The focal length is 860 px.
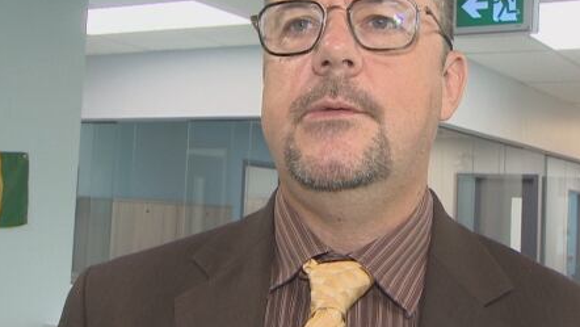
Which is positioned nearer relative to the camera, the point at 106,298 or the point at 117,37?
the point at 106,298

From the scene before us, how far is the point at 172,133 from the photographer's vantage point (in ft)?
21.3

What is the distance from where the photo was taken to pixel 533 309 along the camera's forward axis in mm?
1168

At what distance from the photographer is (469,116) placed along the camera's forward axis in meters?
6.25

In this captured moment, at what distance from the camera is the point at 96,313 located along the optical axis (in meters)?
1.23

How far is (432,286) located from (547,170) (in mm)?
7308

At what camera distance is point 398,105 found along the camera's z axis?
1169 millimetres

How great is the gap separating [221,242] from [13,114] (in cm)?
285

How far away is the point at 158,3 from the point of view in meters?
5.00

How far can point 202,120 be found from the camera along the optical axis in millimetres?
6296

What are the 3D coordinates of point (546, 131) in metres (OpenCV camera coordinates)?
(2.29, -0.28, 7.75)

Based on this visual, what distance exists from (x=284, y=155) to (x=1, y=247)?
9.85 ft

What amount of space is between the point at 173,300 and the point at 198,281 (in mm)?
48

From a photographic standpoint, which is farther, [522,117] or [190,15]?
[522,117]

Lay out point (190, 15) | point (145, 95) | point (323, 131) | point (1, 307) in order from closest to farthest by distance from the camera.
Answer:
1. point (323, 131)
2. point (1, 307)
3. point (190, 15)
4. point (145, 95)

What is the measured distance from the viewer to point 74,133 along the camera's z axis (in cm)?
421

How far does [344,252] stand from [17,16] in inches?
120

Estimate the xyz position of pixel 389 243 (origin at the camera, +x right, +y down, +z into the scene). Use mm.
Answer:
(140, 113, 1233)

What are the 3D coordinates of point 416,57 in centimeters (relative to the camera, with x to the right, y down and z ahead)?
(18, -15, 120)

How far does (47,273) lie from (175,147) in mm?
2433

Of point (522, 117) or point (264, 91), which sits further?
point (522, 117)

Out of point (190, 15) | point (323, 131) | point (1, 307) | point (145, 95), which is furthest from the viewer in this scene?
point (145, 95)

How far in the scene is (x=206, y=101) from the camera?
243 inches
